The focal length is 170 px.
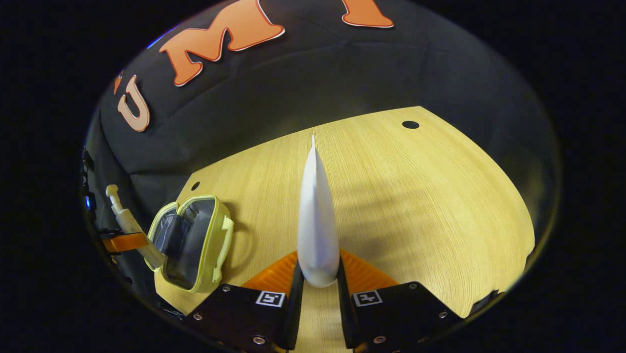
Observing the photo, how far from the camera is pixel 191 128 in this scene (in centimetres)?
45.0

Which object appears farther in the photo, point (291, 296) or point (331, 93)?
point (331, 93)

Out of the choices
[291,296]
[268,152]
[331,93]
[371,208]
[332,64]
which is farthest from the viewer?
[268,152]

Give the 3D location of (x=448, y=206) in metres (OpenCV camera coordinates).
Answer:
(0.251, 0.062, 0.216)

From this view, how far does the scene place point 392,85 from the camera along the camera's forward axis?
405 mm

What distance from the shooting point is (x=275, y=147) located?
0.55m

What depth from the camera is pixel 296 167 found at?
43.3 centimetres

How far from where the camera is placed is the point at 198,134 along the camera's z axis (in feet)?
1.58

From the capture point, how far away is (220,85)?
1.131ft

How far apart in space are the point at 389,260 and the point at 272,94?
538 millimetres

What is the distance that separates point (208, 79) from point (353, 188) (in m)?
0.53

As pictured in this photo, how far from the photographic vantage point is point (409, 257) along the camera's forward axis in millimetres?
189

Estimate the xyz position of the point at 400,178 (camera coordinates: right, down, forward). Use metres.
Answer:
(0.183, 0.004, 0.301)

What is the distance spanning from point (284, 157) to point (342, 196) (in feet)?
0.81

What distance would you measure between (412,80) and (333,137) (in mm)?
381

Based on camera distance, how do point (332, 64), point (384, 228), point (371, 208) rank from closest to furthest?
point (384, 228) < point (371, 208) < point (332, 64)

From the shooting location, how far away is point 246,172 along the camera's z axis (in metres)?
0.50

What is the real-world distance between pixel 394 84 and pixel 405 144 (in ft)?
0.85

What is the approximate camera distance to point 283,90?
41.0cm

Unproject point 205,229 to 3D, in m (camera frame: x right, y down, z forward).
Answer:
(-0.291, 0.159, 0.341)

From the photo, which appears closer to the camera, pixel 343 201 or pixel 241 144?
pixel 343 201

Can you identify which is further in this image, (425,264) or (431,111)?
(431,111)

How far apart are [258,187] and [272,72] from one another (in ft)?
1.22
